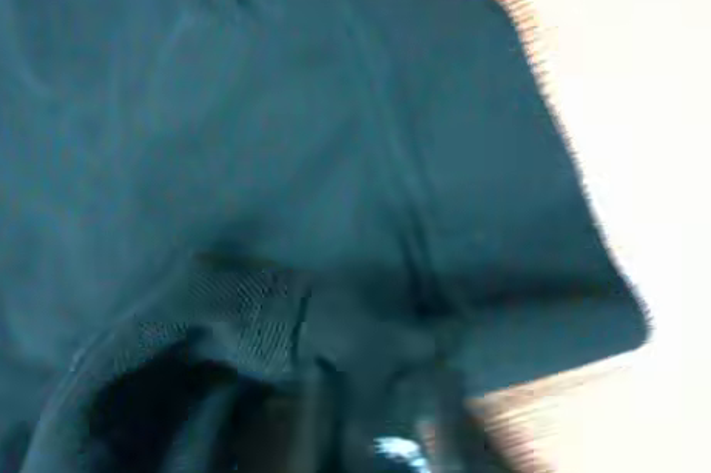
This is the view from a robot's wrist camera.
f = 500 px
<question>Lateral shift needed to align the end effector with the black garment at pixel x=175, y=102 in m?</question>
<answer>Left 0.080m</answer>
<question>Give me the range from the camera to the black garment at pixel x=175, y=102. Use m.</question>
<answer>About 0.194m</answer>
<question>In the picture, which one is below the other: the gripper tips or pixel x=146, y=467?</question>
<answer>Pixel x=146, y=467</answer>
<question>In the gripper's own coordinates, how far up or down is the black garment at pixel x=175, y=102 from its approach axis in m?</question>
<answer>Up 0.027m</answer>
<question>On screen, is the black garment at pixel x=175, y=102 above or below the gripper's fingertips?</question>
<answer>Above</answer>
